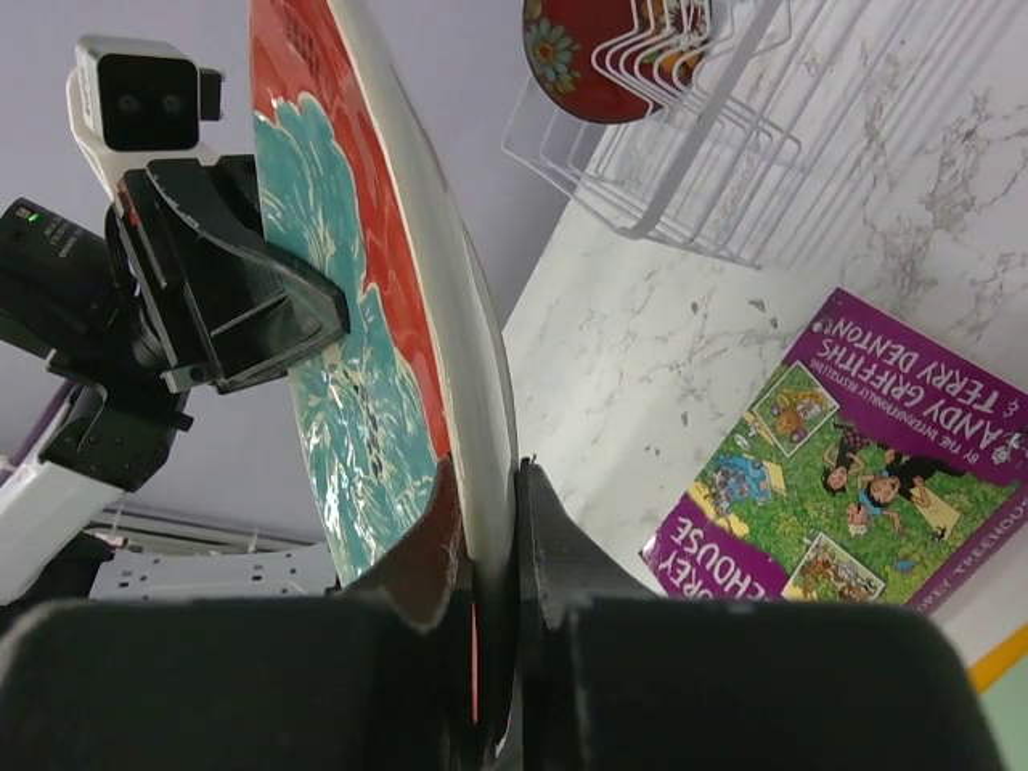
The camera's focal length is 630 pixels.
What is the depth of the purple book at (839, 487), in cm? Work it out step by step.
True span ≈ 13.0 cm
Opposite edges: (742, 416), (964, 580)
Span in the image = √((964 − 742)² + (580 − 416)²) = 276 px
Distance from the camera = focal length × true span / span in the image = 630 × 13.0 / 276 = 29.7 cm
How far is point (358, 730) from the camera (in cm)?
3.2
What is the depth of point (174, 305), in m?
0.263
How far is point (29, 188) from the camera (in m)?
0.608
